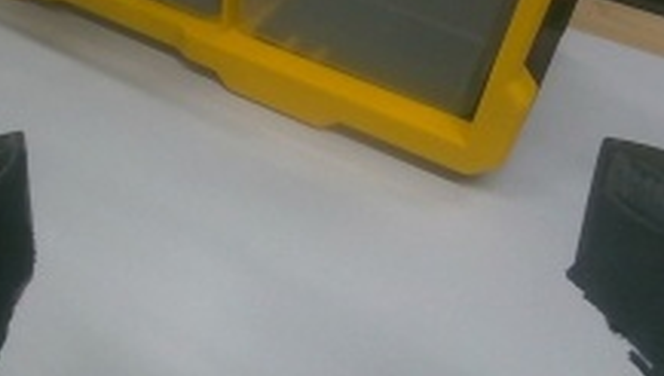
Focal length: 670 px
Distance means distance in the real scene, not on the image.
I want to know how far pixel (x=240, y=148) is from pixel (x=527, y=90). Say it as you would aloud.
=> Twelve centimetres
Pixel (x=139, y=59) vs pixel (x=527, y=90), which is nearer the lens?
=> Pixel (x=527, y=90)
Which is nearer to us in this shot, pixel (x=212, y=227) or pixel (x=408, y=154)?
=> Pixel (x=212, y=227)
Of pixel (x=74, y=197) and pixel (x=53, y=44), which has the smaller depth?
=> Pixel (x=74, y=197)
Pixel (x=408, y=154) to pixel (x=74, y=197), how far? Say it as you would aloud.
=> Fourteen centimetres
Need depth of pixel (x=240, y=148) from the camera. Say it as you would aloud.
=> Twenty-nine centimetres
